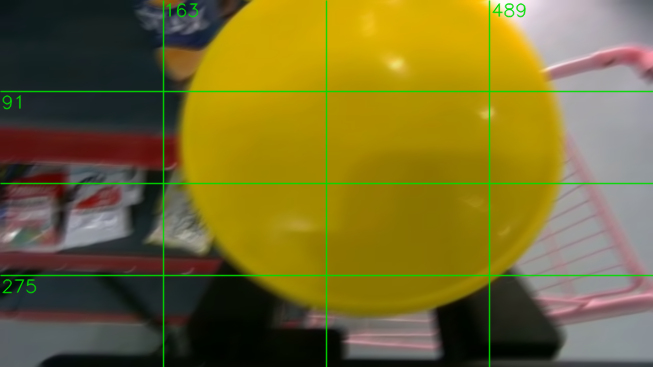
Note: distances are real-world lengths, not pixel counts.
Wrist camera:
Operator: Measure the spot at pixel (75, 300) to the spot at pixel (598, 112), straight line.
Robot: 250.7 centimetres
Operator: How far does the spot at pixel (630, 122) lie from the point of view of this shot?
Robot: 181.1 centimetres
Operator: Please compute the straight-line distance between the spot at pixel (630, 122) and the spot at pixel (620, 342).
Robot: 123.4 centimetres
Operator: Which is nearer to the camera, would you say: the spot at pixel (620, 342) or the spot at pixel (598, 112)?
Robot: the spot at pixel (620, 342)
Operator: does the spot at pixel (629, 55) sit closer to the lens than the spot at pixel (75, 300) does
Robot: yes
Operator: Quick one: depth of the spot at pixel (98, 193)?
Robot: 73.8 centimetres
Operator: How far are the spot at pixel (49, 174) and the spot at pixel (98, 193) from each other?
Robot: 13.3 centimetres
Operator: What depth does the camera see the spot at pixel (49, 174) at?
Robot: 76.1 centimetres
